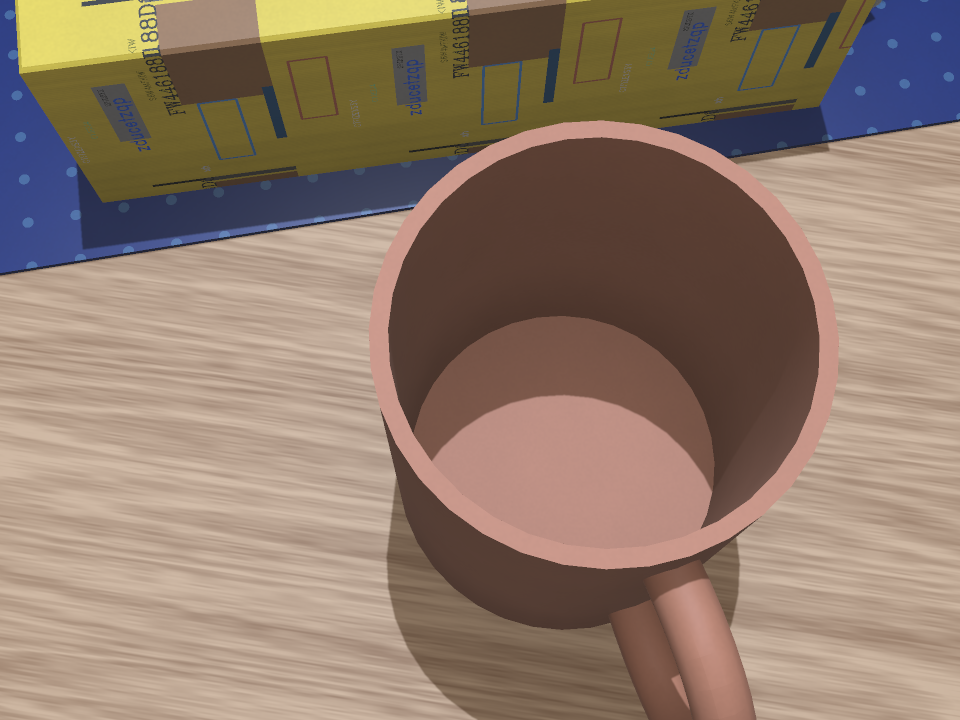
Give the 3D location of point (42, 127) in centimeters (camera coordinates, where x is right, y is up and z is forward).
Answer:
(-10.5, 5.6, 31.7)

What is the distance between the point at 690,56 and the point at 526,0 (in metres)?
0.047

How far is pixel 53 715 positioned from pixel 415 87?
0.153 metres

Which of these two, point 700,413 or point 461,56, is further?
point 700,413

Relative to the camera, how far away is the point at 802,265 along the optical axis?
20.9cm

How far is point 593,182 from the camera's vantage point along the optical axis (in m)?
0.232

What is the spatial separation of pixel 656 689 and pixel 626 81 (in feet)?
0.429

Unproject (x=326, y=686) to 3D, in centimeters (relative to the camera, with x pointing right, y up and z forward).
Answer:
(-3.3, -6.9, 28.1)

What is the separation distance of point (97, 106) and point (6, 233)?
57mm

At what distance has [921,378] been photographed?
0.302 metres

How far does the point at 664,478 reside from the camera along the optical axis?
29.1 centimetres

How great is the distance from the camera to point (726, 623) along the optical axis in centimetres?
20.6

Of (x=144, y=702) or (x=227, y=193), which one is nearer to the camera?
(x=144, y=702)

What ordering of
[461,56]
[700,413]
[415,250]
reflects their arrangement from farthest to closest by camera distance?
[700,413] → [461,56] → [415,250]

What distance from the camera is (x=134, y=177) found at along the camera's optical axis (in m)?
0.300

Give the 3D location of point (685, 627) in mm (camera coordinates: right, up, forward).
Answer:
(32, -41, 204)

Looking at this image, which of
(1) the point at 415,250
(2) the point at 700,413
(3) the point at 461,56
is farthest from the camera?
(2) the point at 700,413

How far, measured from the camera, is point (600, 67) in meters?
0.284

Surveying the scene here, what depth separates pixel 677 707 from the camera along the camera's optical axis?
0.816 ft

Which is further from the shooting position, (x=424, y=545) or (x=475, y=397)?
(x=475, y=397)

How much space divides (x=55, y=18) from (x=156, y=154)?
0.142 feet

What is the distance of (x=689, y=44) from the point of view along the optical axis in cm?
28.1

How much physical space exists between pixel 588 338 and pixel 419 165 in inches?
2.31
